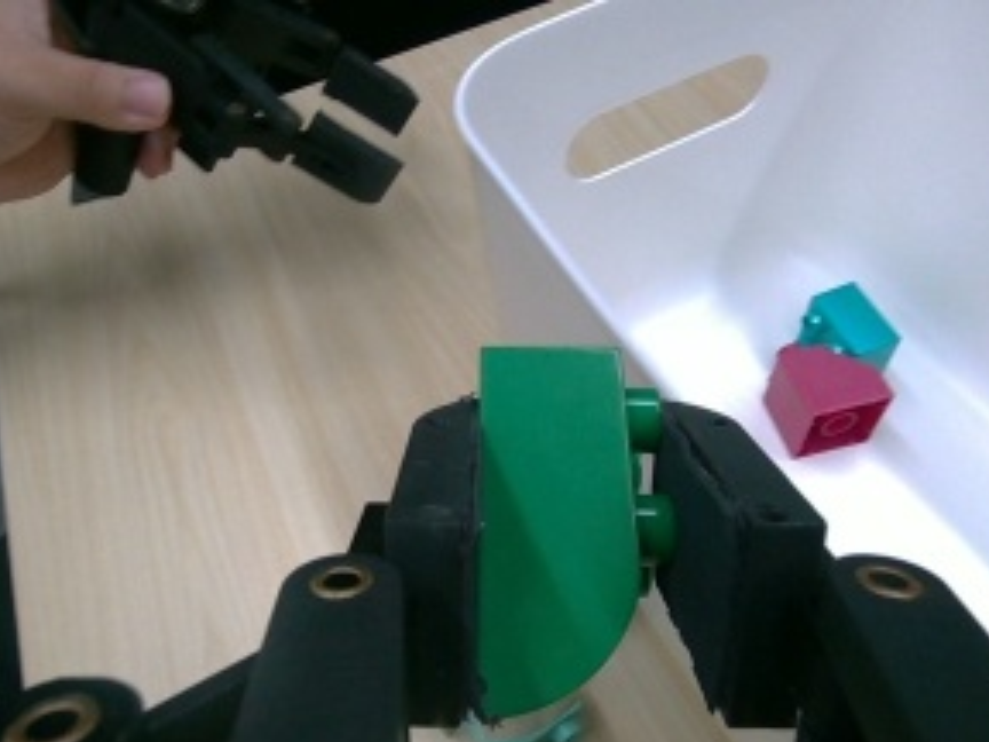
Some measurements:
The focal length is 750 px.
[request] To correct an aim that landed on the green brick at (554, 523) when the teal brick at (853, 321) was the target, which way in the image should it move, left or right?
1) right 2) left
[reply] 1
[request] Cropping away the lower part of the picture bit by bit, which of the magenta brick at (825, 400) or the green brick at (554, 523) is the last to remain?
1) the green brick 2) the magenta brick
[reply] 2
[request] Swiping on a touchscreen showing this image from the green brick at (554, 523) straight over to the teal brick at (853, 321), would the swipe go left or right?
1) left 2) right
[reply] 2
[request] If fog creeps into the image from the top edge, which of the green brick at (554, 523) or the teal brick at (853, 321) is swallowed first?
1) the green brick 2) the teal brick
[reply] 2
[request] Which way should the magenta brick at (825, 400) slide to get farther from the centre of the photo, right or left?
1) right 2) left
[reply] 1
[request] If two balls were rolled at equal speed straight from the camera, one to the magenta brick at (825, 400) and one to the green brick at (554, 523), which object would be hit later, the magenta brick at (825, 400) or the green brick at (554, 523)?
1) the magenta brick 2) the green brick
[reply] 1
